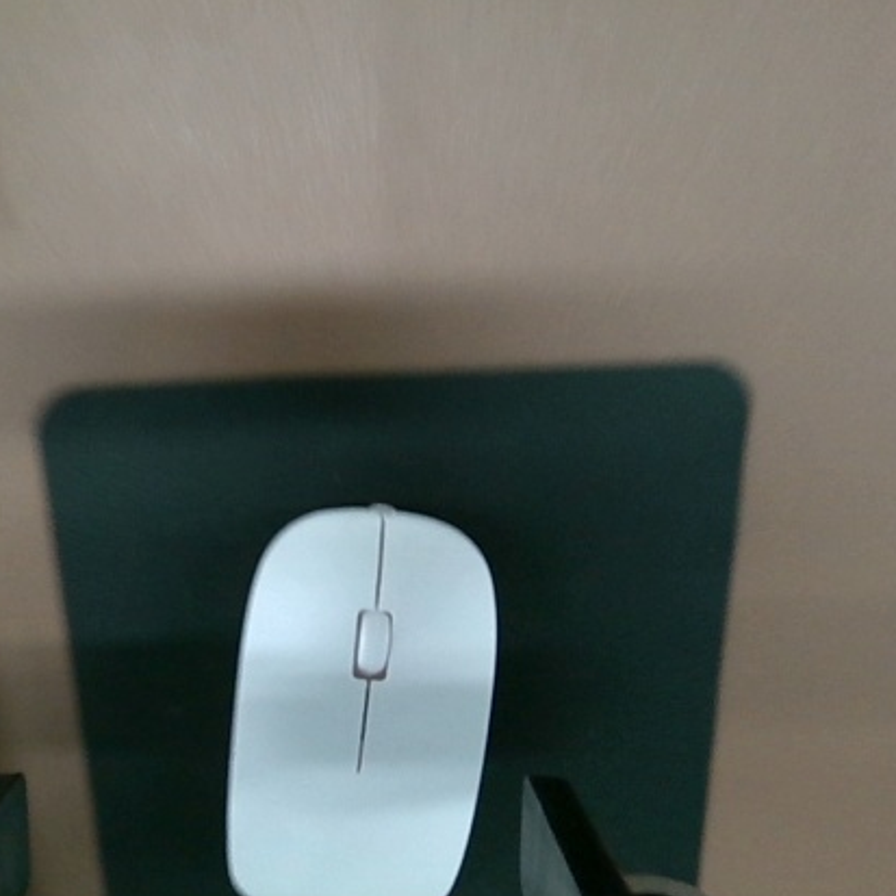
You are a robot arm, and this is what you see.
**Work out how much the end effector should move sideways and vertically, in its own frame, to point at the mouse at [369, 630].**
20mm right; 23mm up

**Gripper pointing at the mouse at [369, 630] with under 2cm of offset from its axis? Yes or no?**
No

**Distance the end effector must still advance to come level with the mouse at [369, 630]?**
About 37mm

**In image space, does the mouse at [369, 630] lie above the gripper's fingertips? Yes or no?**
Yes

